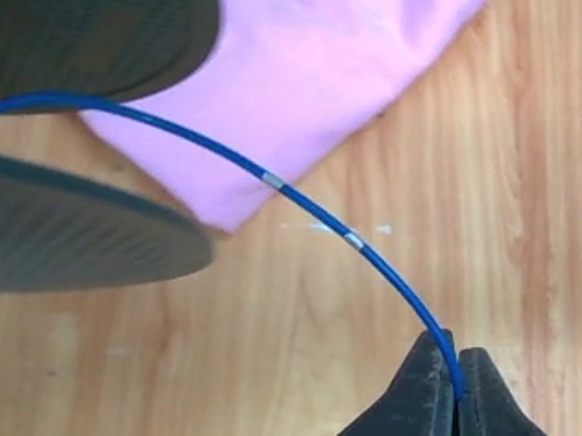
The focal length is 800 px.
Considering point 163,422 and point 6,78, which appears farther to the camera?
point 163,422

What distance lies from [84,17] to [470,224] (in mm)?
260

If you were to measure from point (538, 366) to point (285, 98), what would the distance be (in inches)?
7.34

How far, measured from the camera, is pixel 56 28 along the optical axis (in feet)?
0.692

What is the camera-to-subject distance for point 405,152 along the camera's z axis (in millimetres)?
430

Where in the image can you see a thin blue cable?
[276,183]

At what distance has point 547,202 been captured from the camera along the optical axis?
1.389 feet

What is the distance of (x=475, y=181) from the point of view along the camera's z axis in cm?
42.6

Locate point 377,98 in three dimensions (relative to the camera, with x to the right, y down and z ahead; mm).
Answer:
(46, -62, 419)

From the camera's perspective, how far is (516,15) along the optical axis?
0.461 m

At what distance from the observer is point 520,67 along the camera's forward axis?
0.450 metres

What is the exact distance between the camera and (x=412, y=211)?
41.9 cm

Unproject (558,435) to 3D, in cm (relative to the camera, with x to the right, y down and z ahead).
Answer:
(13.5, 11.0, 38.2)

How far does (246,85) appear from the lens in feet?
1.335

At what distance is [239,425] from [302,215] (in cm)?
10.9

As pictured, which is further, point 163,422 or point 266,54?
point 266,54
